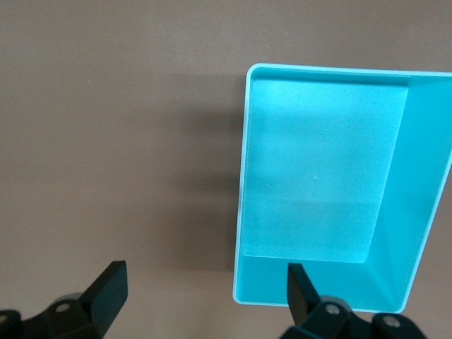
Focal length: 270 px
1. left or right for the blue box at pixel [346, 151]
right
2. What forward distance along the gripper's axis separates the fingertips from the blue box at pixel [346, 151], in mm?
around 253 millimeters
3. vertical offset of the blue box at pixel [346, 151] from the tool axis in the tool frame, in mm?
up 59 millimeters
